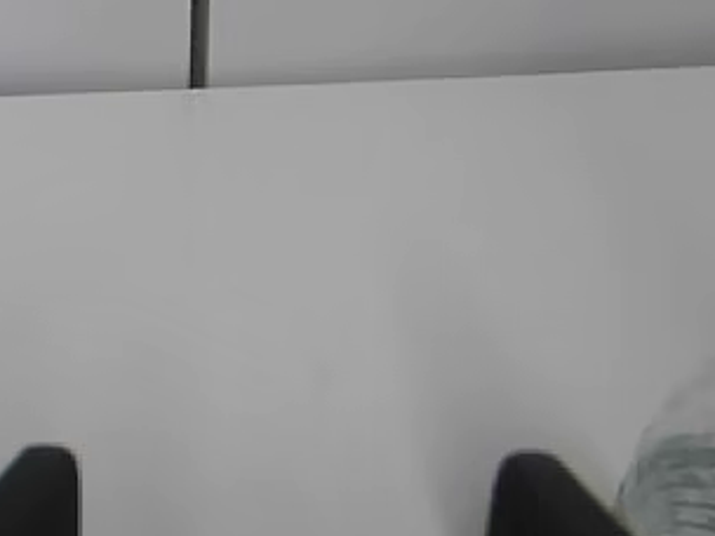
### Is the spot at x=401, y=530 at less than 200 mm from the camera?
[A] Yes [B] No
B

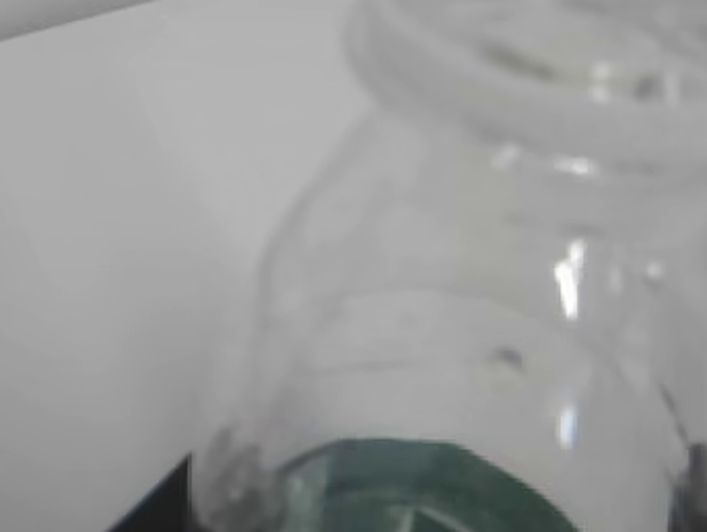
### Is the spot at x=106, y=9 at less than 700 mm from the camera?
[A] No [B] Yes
B

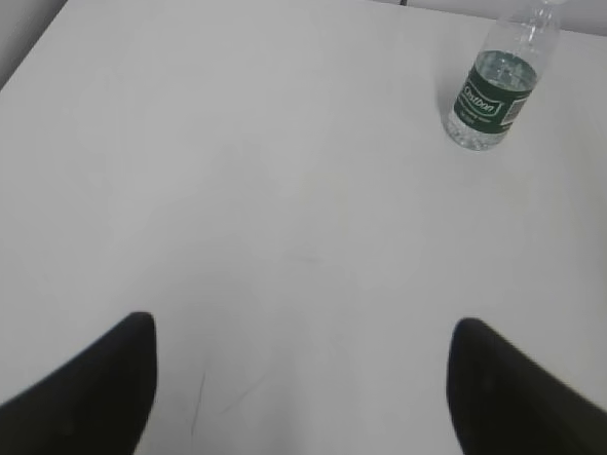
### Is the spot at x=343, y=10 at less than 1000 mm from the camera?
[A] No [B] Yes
B

